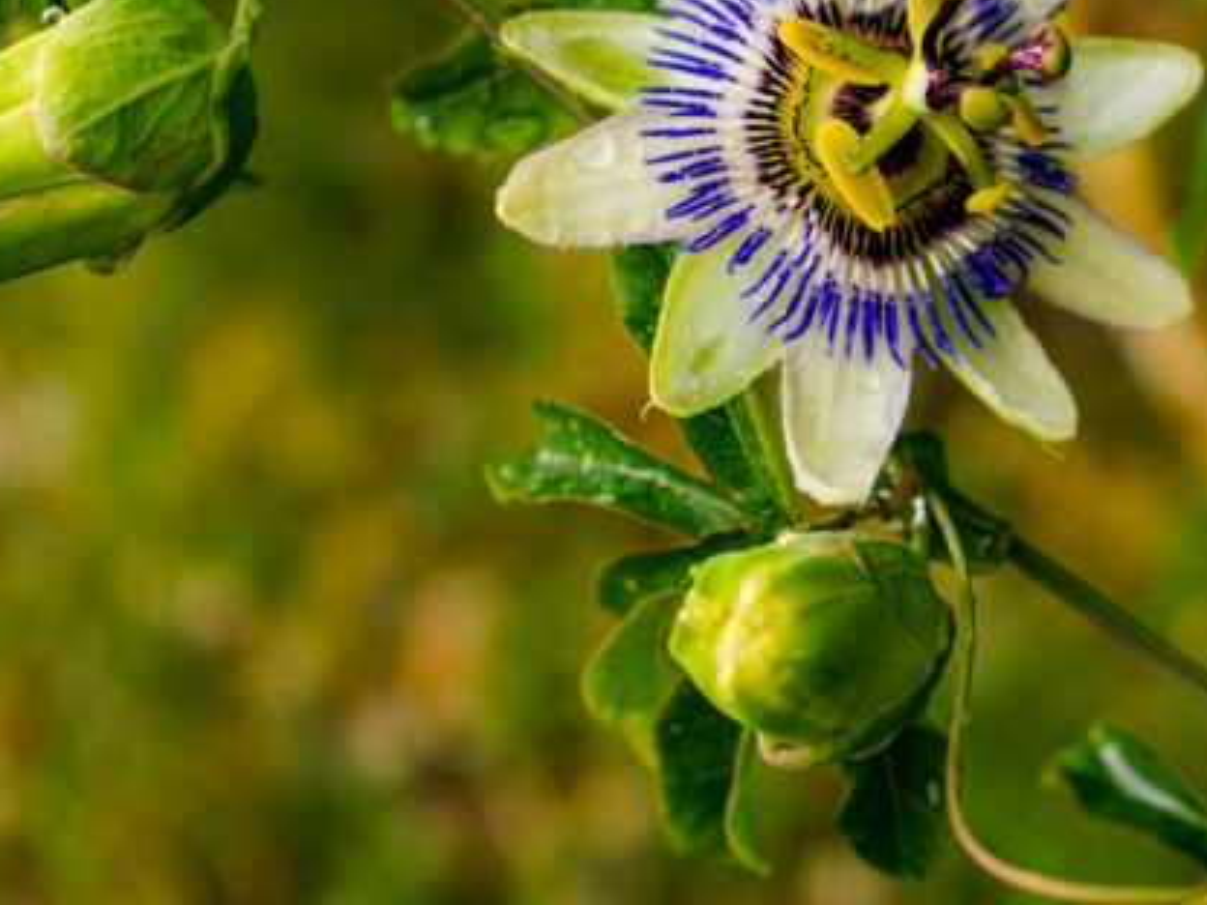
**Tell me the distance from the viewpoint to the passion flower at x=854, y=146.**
36.0 centimetres

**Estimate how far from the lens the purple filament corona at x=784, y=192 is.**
36.5 centimetres

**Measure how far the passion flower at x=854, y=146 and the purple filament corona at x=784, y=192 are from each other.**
1.1 centimetres

